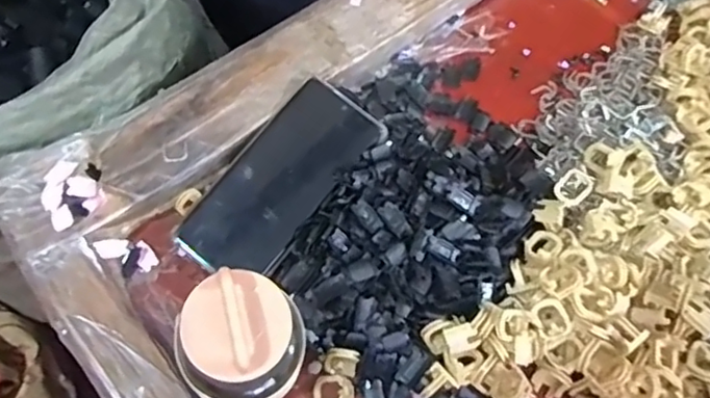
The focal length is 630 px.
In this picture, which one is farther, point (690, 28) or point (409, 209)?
point (690, 28)

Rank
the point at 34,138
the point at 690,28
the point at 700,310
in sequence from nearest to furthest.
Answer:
the point at 700,310
the point at 34,138
the point at 690,28

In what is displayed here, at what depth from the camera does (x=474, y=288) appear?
1.495ft

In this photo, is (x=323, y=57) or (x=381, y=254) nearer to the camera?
(x=381, y=254)

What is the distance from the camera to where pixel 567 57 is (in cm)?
56.8

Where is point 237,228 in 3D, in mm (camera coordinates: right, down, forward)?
(-85, 21, 450)

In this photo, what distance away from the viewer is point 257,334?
340mm

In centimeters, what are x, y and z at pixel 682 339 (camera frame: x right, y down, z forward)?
(20.7, 9.0, 43.5)

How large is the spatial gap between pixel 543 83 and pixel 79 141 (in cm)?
38.4

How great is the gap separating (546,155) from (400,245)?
0.152m

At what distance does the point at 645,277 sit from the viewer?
447mm

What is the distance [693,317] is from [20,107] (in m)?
0.512

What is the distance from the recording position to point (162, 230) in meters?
0.466

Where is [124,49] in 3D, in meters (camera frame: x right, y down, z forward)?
(-0.192, -0.125, 0.506)

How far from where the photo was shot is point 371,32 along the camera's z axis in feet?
1.693

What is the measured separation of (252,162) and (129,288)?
0.421ft

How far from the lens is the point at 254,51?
0.504 m

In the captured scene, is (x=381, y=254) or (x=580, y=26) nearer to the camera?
(x=381, y=254)

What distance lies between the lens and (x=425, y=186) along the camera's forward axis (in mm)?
464

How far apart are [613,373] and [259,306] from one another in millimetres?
238

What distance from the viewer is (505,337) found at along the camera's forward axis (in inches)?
17.17

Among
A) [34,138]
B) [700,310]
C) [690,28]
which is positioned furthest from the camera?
[690,28]

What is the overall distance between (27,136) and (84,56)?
83 mm
